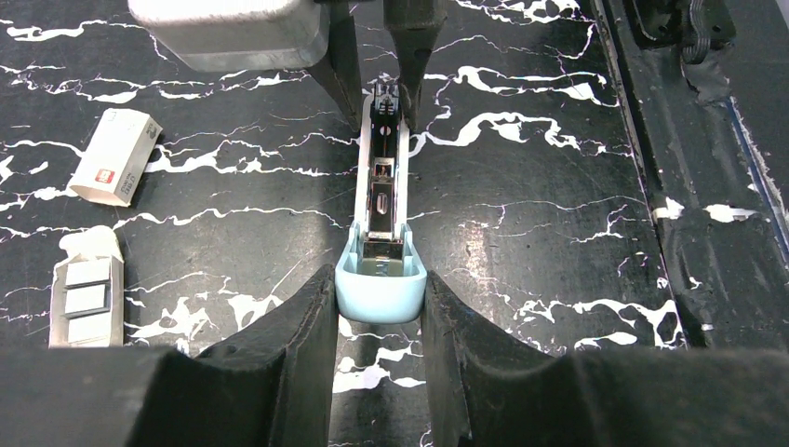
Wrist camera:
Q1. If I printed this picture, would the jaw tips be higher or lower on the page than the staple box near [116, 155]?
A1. Lower.

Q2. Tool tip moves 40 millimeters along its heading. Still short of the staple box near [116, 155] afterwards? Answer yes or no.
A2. Yes.

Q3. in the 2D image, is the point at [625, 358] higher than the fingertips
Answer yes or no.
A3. No.

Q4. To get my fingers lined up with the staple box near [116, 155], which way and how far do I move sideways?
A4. Left 6 inches.

